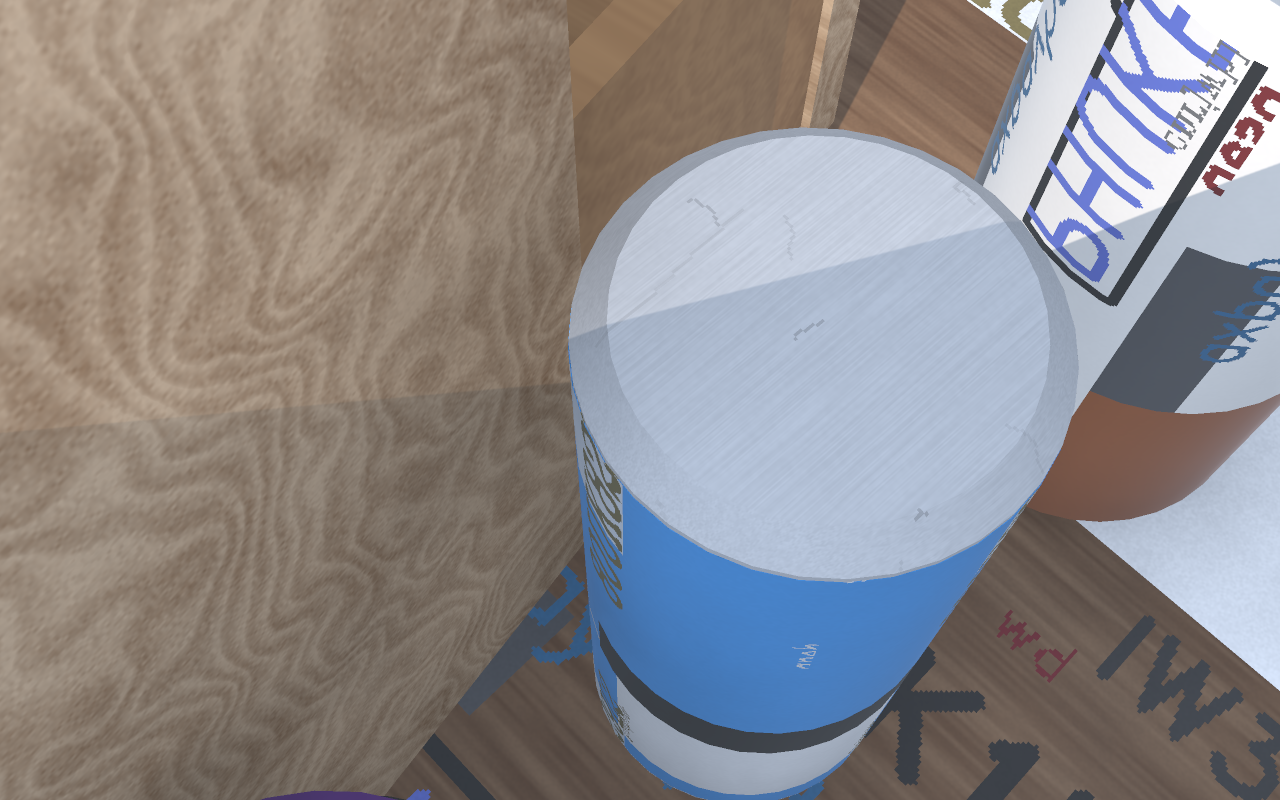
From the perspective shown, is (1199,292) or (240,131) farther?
(1199,292)

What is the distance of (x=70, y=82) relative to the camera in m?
0.09

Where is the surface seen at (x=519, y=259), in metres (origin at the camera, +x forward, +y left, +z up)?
(0.168, 0.014, 0.017)

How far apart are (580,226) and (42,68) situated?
0.444 feet

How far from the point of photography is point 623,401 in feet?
0.46

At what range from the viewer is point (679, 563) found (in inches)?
5.74

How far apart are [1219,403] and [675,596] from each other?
0.11m

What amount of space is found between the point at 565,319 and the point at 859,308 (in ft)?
0.19

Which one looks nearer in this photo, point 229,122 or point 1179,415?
point 229,122

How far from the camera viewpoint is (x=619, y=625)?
187 millimetres

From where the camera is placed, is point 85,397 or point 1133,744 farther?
point 1133,744

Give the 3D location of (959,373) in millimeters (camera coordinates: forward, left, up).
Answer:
(141, -32, 3)

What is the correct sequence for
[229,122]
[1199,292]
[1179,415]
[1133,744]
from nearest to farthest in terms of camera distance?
[229,122] → [1199,292] → [1179,415] → [1133,744]

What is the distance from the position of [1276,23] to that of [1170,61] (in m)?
0.01

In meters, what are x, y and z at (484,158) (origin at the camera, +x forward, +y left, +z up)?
(0.145, 0.016, 0.025)

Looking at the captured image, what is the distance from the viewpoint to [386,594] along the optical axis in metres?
0.19

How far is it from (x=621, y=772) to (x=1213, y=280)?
0.13 m

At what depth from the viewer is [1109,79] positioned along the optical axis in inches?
7.07

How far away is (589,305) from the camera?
5.76 inches

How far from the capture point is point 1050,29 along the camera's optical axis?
19.4cm

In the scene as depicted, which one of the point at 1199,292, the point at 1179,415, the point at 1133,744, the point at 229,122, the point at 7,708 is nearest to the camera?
the point at 229,122

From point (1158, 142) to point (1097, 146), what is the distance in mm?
11

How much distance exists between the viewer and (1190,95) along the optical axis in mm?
169
